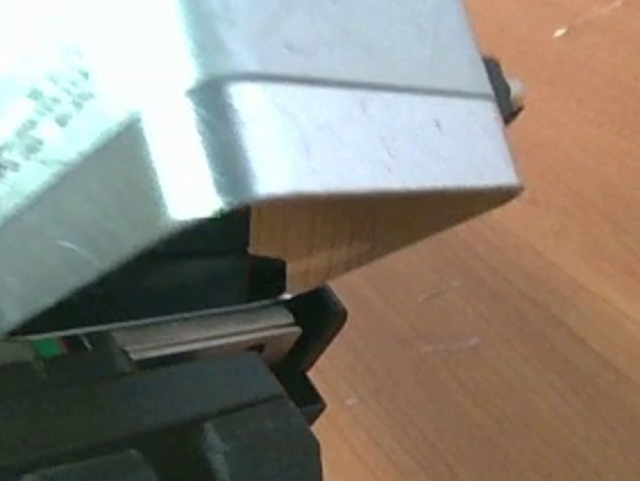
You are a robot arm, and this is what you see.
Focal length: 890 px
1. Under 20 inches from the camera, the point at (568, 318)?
Yes.
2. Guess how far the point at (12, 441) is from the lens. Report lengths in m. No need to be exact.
I'd say 0.10 meters.
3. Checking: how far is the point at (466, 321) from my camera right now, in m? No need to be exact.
Roughly 0.34 meters from the viewpoint.
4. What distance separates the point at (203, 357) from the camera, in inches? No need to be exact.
About 5 inches from the camera.
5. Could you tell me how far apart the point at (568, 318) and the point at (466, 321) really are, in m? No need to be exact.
Estimated: 0.04 meters.
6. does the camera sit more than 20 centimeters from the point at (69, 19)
No.
